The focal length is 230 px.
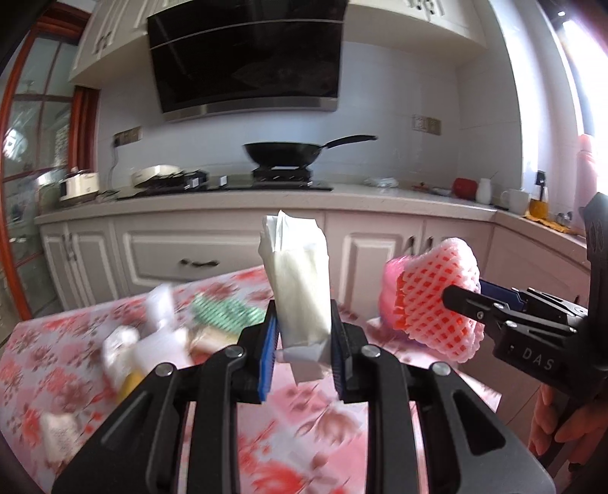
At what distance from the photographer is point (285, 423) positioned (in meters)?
0.21

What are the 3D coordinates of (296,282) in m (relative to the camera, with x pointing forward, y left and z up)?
(0.112, 0.003, -0.016)

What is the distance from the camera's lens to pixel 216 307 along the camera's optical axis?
0.990 feet

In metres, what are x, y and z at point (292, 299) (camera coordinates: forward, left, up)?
(0.111, 0.005, -0.023)

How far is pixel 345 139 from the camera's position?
2.311ft

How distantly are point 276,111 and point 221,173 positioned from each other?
42.6cm

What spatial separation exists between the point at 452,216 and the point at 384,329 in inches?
16.51

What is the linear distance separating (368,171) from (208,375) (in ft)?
3.90

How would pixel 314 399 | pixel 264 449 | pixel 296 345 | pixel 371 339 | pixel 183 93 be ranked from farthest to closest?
pixel 183 93 > pixel 371 339 > pixel 314 399 > pixel 264 449 > pixel 296 345

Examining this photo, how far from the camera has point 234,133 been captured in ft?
3.46

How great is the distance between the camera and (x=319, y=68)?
2.583ft

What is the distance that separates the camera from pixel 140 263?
0.69 metres

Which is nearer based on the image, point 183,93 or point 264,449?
point 264,449

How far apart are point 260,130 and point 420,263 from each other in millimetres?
1109

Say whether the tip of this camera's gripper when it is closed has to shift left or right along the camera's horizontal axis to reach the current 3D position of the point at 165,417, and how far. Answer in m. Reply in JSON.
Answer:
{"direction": "left", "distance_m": 0.038}

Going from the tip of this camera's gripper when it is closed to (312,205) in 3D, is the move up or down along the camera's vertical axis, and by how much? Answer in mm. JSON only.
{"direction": "up", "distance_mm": 148}

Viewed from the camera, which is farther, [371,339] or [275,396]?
[371,339]

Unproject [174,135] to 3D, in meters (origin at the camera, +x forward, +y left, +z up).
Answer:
(1.048, 0.712, 0.637)

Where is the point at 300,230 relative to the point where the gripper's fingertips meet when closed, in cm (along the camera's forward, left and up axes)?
(-0.2, 0.1, 4.5)

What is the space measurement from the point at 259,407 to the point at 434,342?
21.0 cm

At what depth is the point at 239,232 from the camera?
63.8 cm

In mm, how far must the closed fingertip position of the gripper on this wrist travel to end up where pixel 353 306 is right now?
619

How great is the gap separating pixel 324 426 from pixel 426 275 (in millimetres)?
200

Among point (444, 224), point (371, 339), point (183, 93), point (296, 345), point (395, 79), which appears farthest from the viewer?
point (395, 79)

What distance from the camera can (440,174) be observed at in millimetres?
1089

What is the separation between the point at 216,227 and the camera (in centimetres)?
63.1

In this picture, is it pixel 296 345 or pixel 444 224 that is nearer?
pixel 296 345
